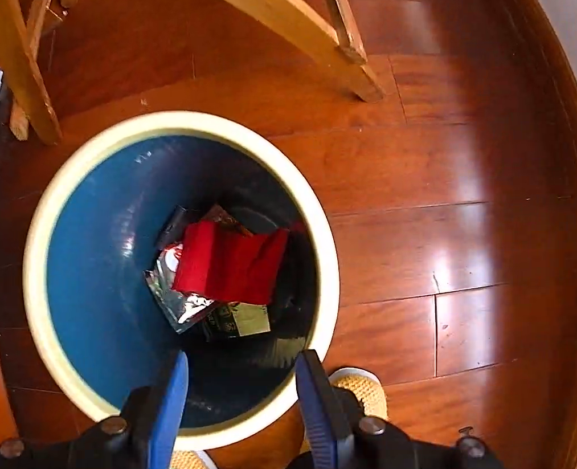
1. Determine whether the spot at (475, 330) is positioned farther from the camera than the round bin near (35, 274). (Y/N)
Y
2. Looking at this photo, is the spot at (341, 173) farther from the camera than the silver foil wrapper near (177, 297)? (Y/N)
Y
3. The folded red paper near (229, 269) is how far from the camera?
Its depth is about 403 mm.
